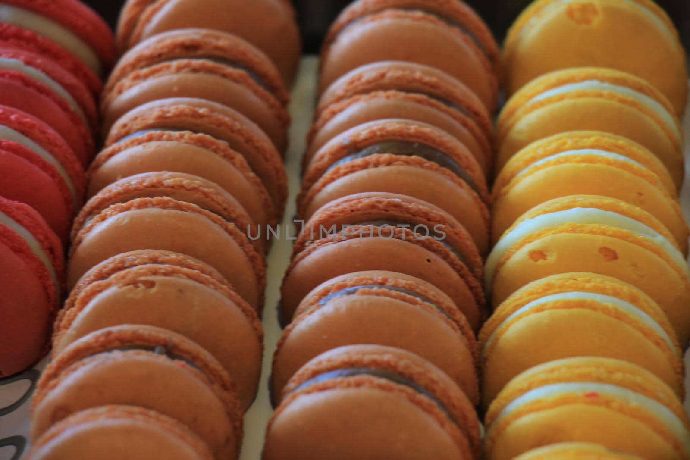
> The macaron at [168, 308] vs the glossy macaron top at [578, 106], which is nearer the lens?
macaron
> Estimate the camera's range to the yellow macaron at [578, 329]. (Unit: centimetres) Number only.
25.4
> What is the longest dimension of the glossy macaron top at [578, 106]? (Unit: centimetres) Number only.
4.6
